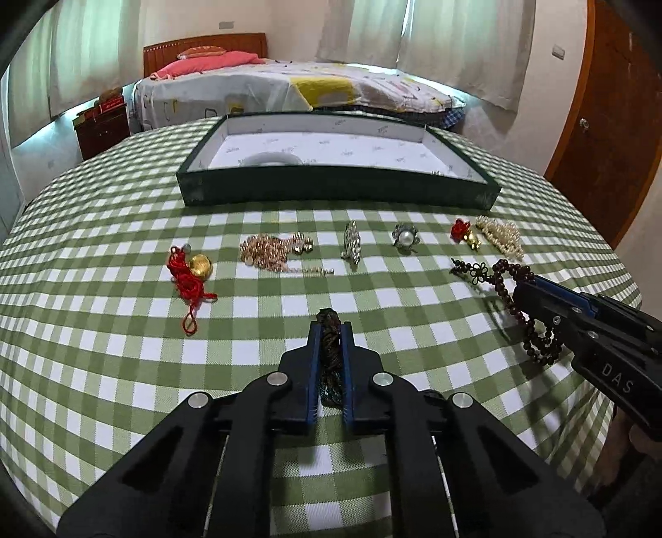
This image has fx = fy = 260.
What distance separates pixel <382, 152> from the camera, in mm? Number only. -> 326
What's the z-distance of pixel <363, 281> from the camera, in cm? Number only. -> 16.3
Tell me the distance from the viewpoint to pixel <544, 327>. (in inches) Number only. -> 5.8
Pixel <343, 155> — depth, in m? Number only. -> 0.299
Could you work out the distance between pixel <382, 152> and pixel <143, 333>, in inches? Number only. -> 13.4
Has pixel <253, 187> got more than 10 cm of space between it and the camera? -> yes
